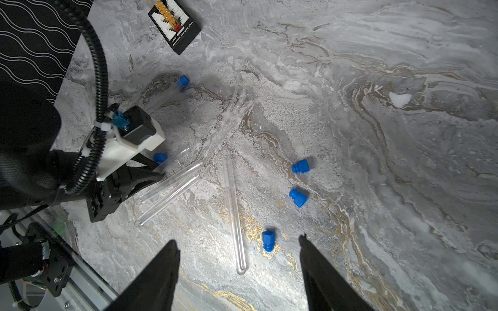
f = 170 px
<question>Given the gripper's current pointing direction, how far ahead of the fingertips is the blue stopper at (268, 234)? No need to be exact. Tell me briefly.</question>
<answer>About 95 millimetres.</answer>
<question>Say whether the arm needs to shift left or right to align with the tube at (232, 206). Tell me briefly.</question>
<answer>Should be left.</answer>
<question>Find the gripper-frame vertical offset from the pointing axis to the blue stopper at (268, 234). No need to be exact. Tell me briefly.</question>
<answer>The gripper should go 102 millimetres down.</answer>
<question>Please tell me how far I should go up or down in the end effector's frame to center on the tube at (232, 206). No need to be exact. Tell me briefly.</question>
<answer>The gripper should go 97 millimetres down.</answer>
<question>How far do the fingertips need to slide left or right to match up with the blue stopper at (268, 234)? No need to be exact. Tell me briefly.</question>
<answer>About 34 millimetres right.</answer>
